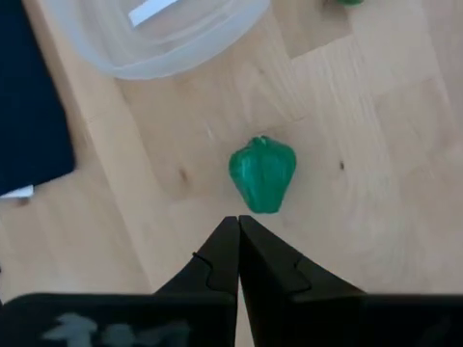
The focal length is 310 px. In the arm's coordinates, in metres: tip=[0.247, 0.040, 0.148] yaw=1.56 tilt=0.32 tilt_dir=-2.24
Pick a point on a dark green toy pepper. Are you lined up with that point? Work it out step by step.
Dark green toy pepper: pixel (263, 164)
Going straight down, the gripper lands at: (263, 174)
Gap right in the image: about 0.000 m
Gap up in the image: about 0.007 m
Image right, in the arm's axes = (cos(yaw), sin(yaw)) = (cos(1.56), sin(1.56)) = (0.011, 1.000)
Image up, in the arm's axes = (-sin(yaw), cos(yaw)) = (-1.000, 0.011)
Move = gap right * image right + gap up * image up = 0.000 * (0.011, 1.000) + 0.007 * (-1.000, 0.011) = (-0.007, 0.000) m
Target = tip + move = (0.247, 0.040) + (-0.007, 0.000) = (0.240, 0.040) m
Length of the move = sqrt((-0.007)^2 + 0.000^2) = 0.007 m
Lined up (within 0.02 m)? 0.007 < 0.02, so yes
